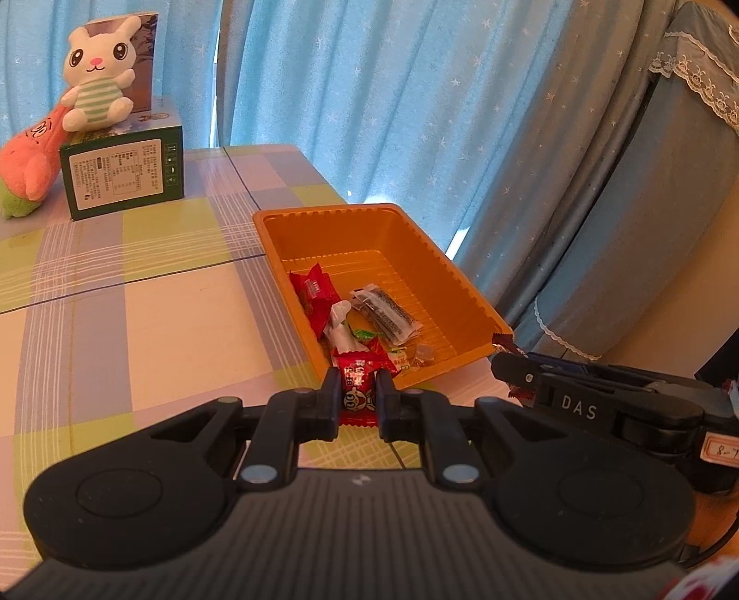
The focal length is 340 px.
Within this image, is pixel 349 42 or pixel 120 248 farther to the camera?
pixel 349 42

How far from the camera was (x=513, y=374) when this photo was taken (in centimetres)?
20.2

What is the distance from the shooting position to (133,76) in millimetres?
361

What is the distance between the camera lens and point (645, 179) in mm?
697

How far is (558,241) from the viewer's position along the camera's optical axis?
3.591ft

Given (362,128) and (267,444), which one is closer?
(267,444)

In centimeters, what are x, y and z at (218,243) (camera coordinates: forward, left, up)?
(44.3, 19.4, 6.6)

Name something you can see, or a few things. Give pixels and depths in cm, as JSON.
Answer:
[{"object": "small red candy", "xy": [358, 397], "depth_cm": 14.1}]

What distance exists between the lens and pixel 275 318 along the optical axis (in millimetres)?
378

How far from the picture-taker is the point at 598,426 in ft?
0.38

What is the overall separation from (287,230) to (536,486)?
0.41 meters

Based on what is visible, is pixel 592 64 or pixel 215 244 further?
pixel 592 64

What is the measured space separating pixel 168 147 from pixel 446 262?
1.430 feet

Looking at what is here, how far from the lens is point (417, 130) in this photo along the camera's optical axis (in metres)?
0.86

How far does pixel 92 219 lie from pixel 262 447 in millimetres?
547

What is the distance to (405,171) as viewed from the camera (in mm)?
944

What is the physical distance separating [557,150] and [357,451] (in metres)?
1.10

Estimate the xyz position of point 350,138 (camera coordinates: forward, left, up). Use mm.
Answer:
(824, 25, 392)
